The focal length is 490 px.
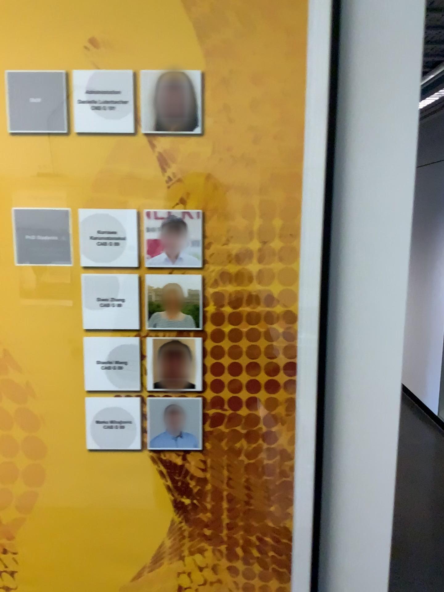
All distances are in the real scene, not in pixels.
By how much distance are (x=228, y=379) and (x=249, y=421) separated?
0.07 m

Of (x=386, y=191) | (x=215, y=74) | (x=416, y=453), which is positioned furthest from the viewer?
(x=416, y=453)

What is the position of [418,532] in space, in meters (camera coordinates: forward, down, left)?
(2.66, 1.31, -1.07)

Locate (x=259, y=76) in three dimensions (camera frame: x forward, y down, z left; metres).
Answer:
(0.62, -0.27, -0.05)

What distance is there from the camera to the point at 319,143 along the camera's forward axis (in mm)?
625

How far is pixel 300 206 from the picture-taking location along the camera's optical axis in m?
0.63

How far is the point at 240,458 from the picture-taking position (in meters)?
0.69

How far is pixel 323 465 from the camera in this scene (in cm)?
71

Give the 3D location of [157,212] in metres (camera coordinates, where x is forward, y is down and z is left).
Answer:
(0.64, -0.10, 0.08)

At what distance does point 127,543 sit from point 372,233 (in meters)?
0.56

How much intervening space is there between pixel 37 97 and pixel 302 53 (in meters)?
0.34

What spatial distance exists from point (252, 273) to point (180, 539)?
1.30 feet

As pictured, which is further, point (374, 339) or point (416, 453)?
point (416, 453)

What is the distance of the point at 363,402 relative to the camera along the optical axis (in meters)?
0.69

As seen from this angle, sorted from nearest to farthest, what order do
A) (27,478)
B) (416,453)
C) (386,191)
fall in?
(386,191) < (27,478) < (416,453)

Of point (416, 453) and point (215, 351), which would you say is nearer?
point (215, 351)

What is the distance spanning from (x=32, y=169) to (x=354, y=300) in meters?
0.46

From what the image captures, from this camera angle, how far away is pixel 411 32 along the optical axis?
2.07 feet

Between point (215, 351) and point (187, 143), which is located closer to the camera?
point (187, 143)

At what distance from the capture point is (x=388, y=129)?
64cm

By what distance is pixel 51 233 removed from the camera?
646 millimetres

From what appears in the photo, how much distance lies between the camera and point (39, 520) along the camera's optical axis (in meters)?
0.70

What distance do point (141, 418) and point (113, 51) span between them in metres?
0.48
